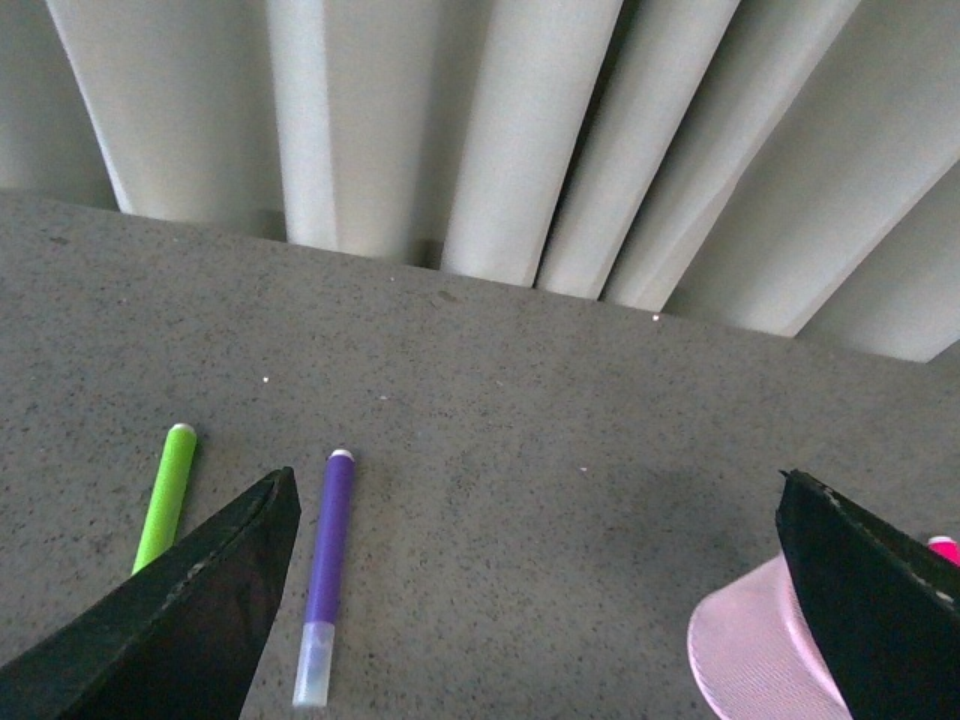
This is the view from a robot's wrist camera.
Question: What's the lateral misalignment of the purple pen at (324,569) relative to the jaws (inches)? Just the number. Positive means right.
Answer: -3.5

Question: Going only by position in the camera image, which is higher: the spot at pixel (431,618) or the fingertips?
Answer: the fingertips

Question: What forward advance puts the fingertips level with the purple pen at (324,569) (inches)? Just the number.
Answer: 5.5

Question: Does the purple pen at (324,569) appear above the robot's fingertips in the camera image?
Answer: no

